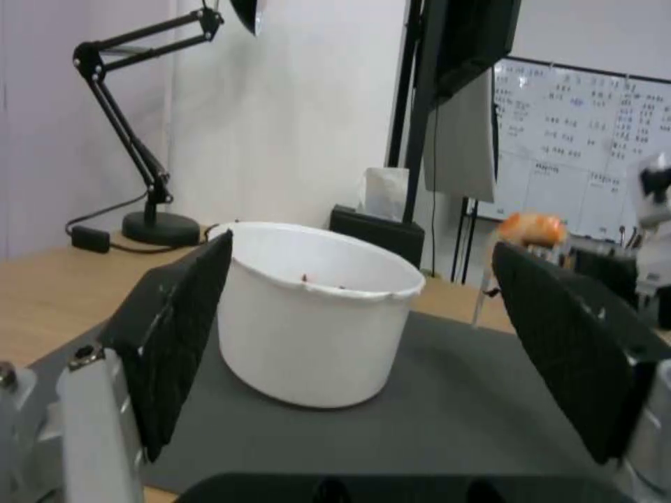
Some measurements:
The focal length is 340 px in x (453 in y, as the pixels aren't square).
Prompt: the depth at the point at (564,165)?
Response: Depth: 2.68 m.

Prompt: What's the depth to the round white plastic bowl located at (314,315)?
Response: 0.28 m.

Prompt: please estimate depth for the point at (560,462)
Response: 0.31 m.

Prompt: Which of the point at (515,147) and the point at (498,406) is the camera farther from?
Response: That would be the point at (515,147).

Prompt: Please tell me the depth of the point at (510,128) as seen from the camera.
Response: It's about 2.66 m away.

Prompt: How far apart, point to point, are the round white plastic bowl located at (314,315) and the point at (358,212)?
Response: approx 0.50 m

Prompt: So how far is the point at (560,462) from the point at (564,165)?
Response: Around 2.94 m, point to point.

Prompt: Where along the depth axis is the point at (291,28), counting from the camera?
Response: That's 0.80 m.

